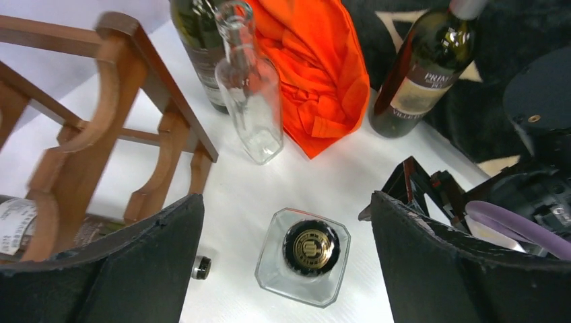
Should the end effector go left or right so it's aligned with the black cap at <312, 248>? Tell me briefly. Right, judging by the image.
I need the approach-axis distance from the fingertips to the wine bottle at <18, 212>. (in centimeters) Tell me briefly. Around 9.1 centimeters forward.
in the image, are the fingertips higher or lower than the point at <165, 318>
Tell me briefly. The fingertips are higher in the image.
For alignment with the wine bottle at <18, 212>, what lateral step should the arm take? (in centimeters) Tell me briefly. For the wine bottle at <18, 212>: 31.5 centimeters to the left.
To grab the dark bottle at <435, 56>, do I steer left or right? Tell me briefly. Going by the photo, right.
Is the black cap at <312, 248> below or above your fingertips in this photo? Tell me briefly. In the photo, the black cap at <312, 248> is below the fingertips.
